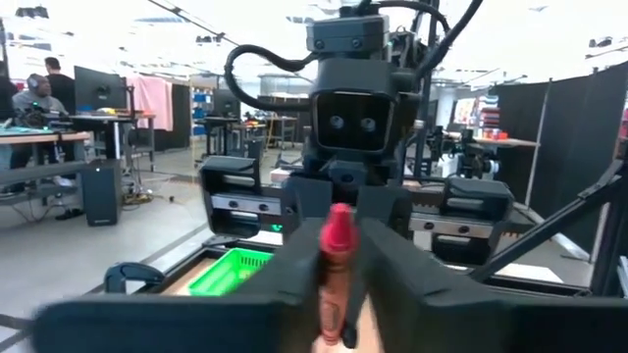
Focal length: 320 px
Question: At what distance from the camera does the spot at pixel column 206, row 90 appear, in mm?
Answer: around 5389 millimeters

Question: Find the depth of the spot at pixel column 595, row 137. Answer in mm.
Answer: around 2775 millimeters

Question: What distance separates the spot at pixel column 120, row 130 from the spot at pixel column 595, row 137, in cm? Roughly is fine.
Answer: around 494 centimeters

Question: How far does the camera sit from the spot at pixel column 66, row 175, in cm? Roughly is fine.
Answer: around 320 centimeters

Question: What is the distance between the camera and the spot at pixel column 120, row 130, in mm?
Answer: around 3812 millimeters

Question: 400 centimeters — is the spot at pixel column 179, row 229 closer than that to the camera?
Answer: yes

